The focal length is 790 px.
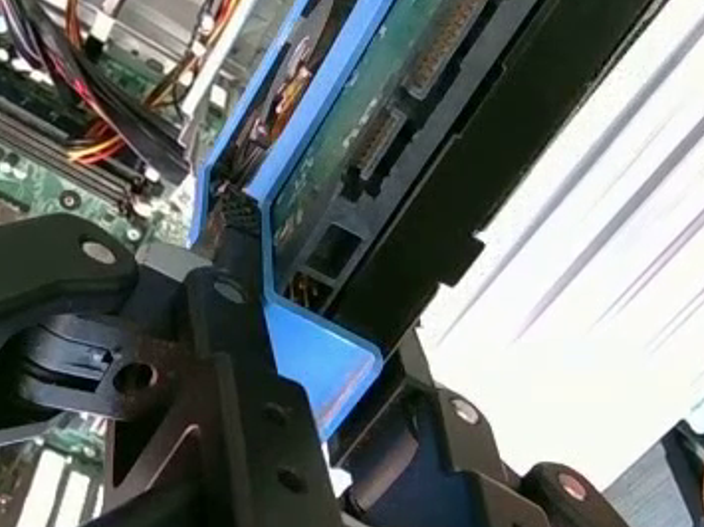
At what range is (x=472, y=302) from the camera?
486mm

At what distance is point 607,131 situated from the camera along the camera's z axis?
0.45m

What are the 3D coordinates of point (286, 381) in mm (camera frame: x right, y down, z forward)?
(-8, 15, 97)

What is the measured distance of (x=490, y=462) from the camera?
4.54 inches

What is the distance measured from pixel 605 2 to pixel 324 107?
0.05 m

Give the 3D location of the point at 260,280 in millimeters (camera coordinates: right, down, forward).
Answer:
(-15, 3, 125)

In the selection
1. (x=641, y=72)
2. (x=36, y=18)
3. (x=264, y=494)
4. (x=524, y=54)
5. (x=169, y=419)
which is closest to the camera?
(x=264, y=494)

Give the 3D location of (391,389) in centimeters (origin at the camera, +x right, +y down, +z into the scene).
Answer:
(0.6, 2.1, 13.3)

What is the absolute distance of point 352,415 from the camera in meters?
0.14

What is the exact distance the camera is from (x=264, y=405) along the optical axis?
0.09 meters

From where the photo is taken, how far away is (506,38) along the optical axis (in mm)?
117

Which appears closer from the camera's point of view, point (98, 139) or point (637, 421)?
point (98, 139)

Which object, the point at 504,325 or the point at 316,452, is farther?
the point at 504,325

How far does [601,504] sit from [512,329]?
0.39 metres

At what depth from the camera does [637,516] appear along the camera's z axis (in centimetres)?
160.5

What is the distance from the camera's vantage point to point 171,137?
343mm

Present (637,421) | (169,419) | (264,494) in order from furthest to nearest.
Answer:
(637,421)
(169,419)
(264,494)

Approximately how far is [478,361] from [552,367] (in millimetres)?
47

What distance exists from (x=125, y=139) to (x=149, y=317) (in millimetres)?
242

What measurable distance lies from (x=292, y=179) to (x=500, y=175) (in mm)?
43

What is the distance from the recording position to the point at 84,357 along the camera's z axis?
100mm

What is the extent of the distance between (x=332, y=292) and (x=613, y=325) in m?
0.41

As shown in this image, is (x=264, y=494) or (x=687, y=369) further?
(x=687, y=369)
